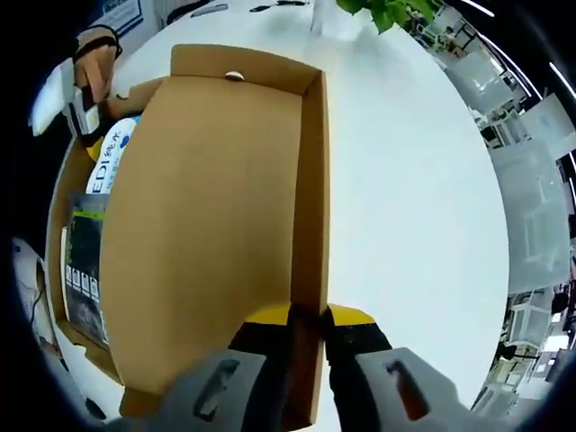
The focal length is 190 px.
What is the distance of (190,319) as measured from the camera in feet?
0.37

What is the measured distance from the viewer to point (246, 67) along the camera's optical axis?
5.92 inches

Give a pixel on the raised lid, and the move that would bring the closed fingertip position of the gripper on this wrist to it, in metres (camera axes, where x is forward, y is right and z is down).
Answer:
(207,244), offset (0.001, -0.081, -0.037)

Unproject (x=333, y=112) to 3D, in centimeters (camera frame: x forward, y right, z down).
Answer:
(24.1, 4.7, -15.5)

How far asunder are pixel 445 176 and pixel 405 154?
0.10 m

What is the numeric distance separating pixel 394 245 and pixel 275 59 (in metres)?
0.25

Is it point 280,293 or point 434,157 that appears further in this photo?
point 434,157

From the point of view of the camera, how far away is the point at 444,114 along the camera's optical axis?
12.31 inches

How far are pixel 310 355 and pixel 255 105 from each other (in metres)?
0.22

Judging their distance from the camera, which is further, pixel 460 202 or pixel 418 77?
pixel 418 77

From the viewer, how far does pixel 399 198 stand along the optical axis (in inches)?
8.89

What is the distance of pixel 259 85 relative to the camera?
173 mm

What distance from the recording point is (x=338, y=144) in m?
0.23

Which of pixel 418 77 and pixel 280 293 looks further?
pixel 418 77

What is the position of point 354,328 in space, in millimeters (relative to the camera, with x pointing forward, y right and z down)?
(75, 25, 51)

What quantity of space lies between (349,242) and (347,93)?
242 millimetres

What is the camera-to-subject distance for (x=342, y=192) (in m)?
0.21

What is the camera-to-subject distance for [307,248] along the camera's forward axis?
0.422ft
